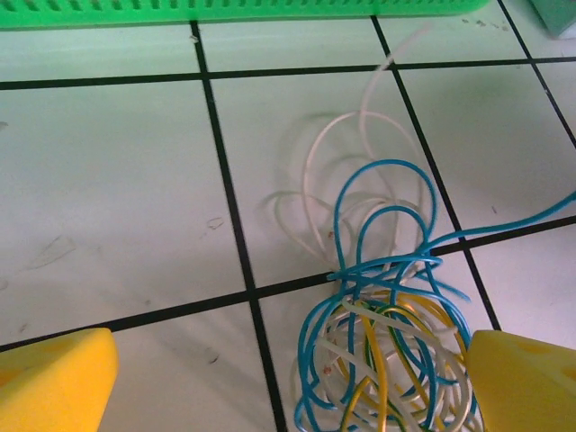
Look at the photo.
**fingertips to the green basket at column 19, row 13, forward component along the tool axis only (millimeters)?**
85

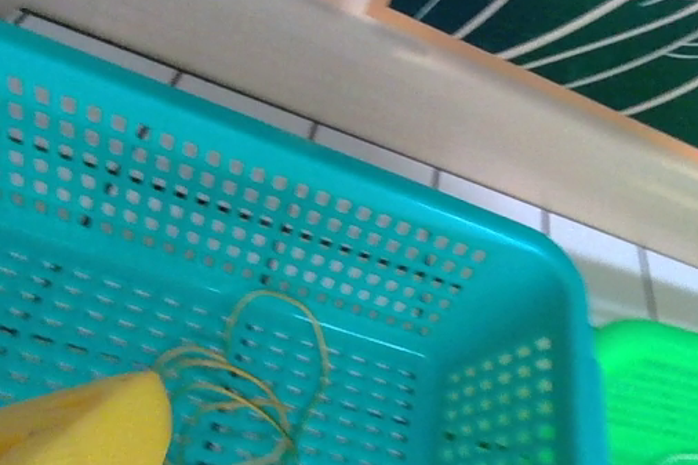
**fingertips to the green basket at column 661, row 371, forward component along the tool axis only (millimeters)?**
158

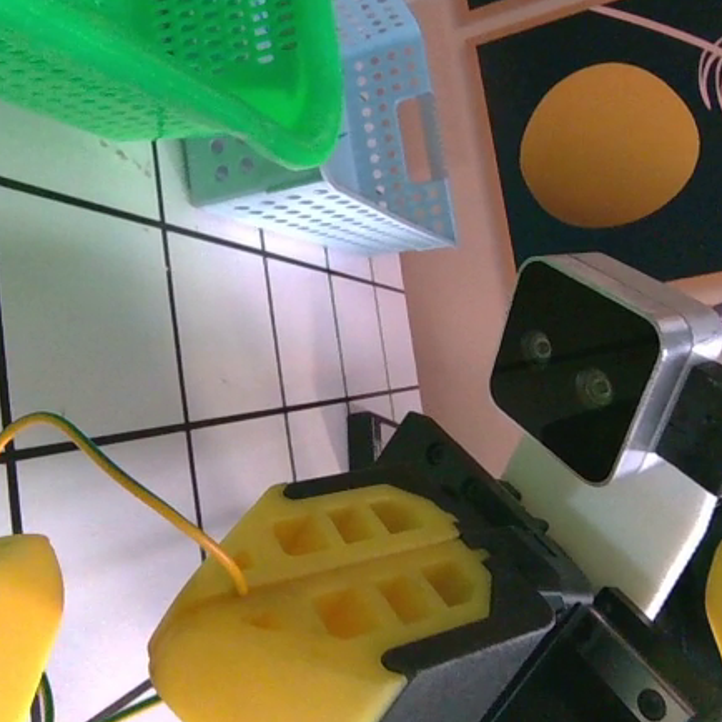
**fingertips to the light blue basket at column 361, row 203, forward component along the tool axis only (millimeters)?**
283

